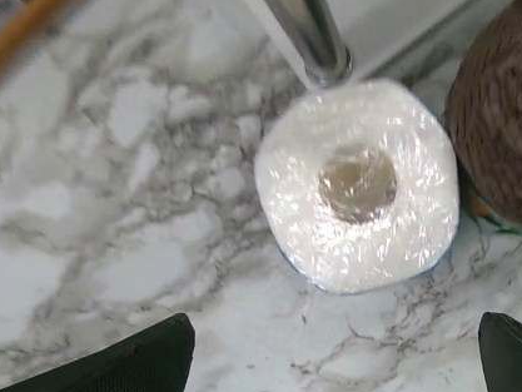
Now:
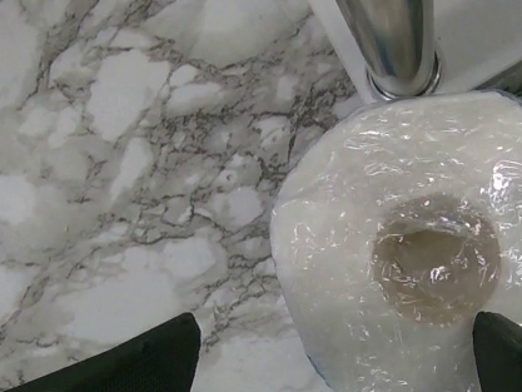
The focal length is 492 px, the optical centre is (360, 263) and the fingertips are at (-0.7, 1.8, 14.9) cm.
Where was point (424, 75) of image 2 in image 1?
[341, 63]
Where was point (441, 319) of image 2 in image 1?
[365, 220]
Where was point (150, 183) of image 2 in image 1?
[159, 174]
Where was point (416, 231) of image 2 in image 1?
[343, 164]
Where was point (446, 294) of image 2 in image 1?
[366, 202]
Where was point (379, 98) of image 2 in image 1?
[317, 85]
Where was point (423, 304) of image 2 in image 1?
[354, 210]
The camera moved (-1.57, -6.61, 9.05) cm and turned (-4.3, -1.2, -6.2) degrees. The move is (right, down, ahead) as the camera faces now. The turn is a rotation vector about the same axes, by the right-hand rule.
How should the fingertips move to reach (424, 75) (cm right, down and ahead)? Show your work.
Match in image 1: (341, 63)
Lens distortion: small
Without the rotation = (341, 63) rotated by (4.3, 1.2, 6.2) degrees = (375, 18)
Parallax in y = 18 - 75 = -57 px
Pixels from centre = 18 - 263 = -245 px
Depth = (focal length * move down - pixels from centre * move ahead) / parallax = (492 * (-6.61) - (-245) * 9.05) / (-57) = (-3252.12 - (-2217.25)) / (-57) = -1034.87 / (-57) = 18.2 cm
Right of the camera = (x - centre x) * depth / focal length = (424 - 360) * 18.2 / 492 = 2.4 cm
Down from the camera = (y - centre y) * depth / focal length = (75 - 263) * 18.2 / 492 = -7.0 cm
From the fingertips = (right, down, depth) - fingertips = (2.4, -7.0, 18.2) - (-0.7, 1.8, 14.9) = (3.1, -8.8, 3.3) cm
Between the fingers? no
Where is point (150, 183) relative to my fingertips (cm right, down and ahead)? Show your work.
Match in image 1: (159, 174)
Lens distortion: small
Without the rotation = (159, 174) rotated by (4.3, 1.2, 6.2) degrees = (180, 115)
Parallax in y = 115 - 183 = -68 px
Pixels from centre = 115 - 263 = -148 px
Depth = (focal length * move down - pixels from centre * move ahead) / parallax = (492 * (-6.61) - (-148) * 9.05) / (-68) = (-3252.12 - (-1339.4)) / (-68) = -1912.72 / (-68) = 28.1 cm
Right of the camera = (x - centre x) * depth / focal length = (150 - 360) * 28.1 / 492 = -12.0 cm
Down from the camera = (y - centre y) * depth / focal length = (183 - 263) * 28.1 / 492 = -4.6 cm
From the fingertips = (right, down, depth) - fingertips = (-12.0, -4.6, 28.1) - (-0.7, 1.8, 14.9) = (-11.3, -6.4, 13.2) cm
Between the fingers? no
